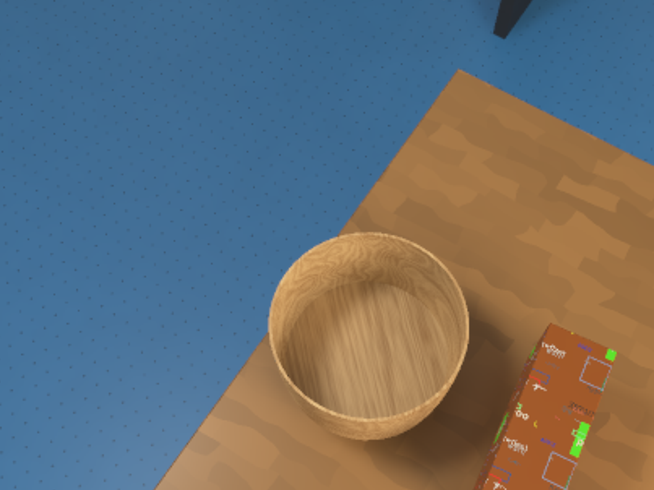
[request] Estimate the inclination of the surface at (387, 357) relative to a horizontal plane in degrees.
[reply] 0
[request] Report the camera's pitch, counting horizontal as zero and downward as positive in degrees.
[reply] 64
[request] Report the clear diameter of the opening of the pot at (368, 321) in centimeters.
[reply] 17.9
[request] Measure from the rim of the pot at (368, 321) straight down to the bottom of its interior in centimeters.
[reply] 10.1
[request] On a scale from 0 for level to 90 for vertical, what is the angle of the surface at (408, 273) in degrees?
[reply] 86
